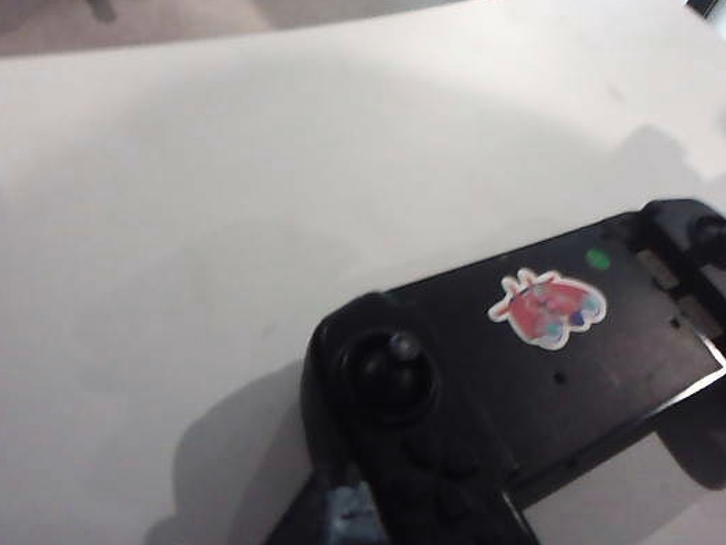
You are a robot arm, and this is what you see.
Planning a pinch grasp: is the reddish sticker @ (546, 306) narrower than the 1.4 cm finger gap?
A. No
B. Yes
A.

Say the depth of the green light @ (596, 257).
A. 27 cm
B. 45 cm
A.

